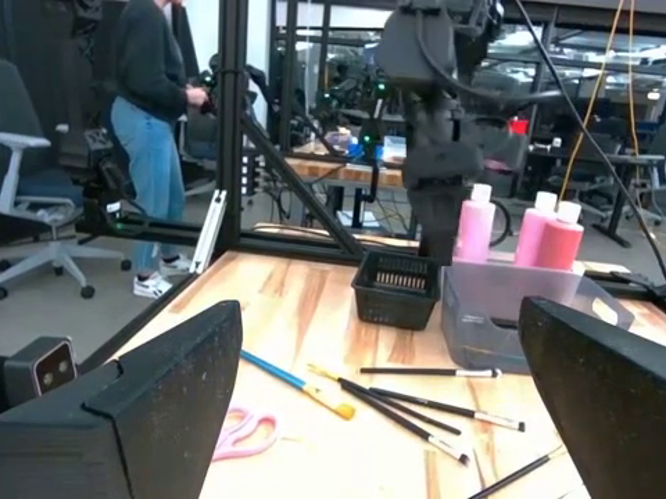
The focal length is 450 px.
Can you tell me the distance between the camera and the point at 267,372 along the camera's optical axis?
1.548 ft

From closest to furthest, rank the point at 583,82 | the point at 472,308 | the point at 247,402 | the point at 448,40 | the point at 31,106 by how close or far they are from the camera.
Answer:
the point at 448,40 → the point at 247,402 → the point at 472,308 → the point at 31,106 → the point at 583,82

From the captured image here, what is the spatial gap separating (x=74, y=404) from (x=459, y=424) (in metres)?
0.41

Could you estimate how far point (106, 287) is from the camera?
8.241ft

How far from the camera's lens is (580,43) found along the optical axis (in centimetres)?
407.8

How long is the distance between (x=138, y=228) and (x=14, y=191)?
1.68m

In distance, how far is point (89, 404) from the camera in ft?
0.20

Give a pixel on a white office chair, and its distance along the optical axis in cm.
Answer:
[18,180], 217.4 cm

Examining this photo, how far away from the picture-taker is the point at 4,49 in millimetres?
2582

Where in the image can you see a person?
[157,125]

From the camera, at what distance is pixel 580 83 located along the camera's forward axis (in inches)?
163.21

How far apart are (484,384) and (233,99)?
0.55 meters

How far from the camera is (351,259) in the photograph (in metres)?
0.78

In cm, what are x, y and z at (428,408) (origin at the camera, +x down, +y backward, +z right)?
(15.4, -43.5, 9.2)

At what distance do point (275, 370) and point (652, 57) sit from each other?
16.255 ft

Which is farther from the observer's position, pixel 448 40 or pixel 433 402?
pixel 433 402

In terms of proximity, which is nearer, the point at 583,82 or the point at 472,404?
the point at 472,404

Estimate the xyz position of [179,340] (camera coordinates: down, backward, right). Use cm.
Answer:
(1.7, -8.4, -2.8)

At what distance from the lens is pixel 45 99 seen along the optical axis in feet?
9.15
